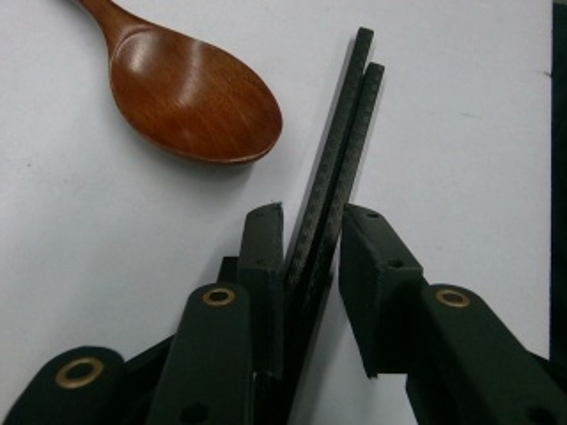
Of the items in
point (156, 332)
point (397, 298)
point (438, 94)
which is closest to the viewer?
point (397, 298)

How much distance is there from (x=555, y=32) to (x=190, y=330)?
345 mm

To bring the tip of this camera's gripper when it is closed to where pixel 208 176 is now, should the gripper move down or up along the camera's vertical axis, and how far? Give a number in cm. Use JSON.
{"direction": "up", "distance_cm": 1.9}

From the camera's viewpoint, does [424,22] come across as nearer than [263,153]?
No

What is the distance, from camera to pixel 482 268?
0.122 metres

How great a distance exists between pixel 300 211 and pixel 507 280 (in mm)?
71

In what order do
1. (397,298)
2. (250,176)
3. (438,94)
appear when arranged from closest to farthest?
(397,298)
(250,176)
(438,94)

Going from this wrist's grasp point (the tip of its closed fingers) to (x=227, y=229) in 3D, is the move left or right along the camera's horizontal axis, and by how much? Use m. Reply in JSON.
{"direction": "left", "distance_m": 0.025}

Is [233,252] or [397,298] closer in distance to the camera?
[397,298]

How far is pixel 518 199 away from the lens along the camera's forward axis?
133mm

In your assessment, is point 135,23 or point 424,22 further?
point 424,22

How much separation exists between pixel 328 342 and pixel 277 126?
0.063m

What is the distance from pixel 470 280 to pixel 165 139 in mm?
103

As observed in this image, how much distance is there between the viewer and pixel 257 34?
15.1 centimetres

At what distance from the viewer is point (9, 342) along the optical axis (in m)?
0.100

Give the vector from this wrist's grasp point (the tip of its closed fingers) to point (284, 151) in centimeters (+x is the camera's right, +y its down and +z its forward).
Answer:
(-0.8, -2.8, 1.7)

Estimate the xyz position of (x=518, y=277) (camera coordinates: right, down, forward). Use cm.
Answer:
(7.4, 2.0, 12.2)

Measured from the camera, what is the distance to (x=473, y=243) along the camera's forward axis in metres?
0.125

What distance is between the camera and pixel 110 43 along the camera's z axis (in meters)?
0.127

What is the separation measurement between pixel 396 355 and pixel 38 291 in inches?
3.77

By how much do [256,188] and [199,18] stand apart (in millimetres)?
78

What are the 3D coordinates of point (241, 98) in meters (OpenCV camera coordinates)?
(-0.013, -0.037, 0.123)

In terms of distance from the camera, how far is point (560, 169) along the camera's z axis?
226 millimetres

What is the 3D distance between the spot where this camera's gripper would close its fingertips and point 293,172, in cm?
2.5

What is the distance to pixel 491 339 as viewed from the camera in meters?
0.059

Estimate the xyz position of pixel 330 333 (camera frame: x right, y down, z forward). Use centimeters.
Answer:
(1.2, 3.0, 9.7)

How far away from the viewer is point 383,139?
13.7 cm
